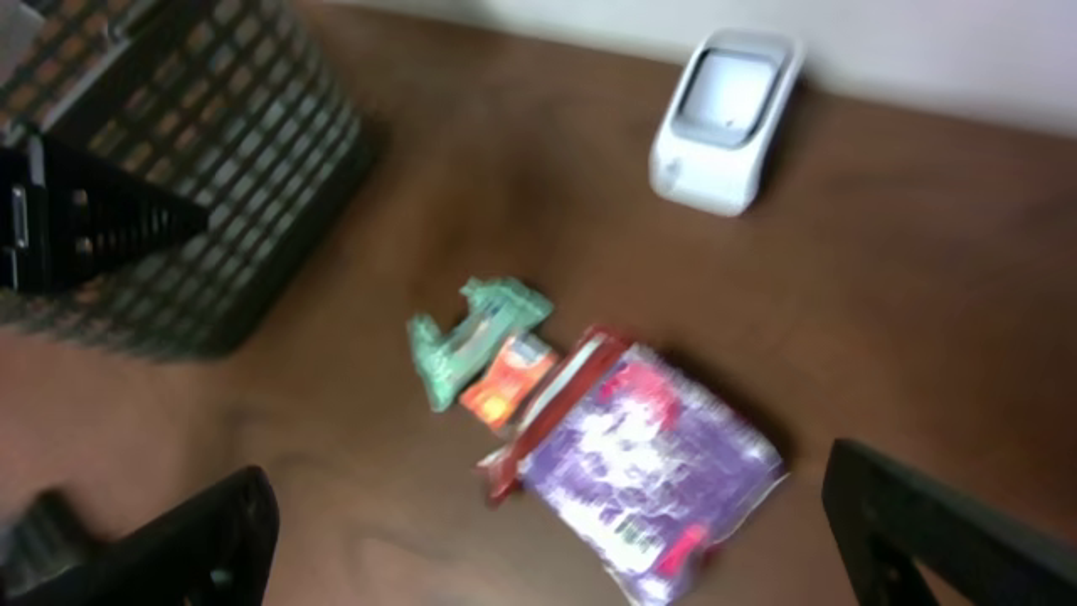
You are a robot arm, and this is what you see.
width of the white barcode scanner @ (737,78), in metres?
Maybe 0.089 m.
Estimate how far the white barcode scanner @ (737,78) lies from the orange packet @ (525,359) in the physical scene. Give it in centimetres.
Somewhere around 28.8 cm.
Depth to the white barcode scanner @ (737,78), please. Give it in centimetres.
Around 44.4 cm.
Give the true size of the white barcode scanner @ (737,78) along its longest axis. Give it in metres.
close to 0.149 m
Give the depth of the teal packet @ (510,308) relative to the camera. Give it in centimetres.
47.4 cm from the camera.
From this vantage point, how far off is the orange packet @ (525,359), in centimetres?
About 45.3 cm from the camera.
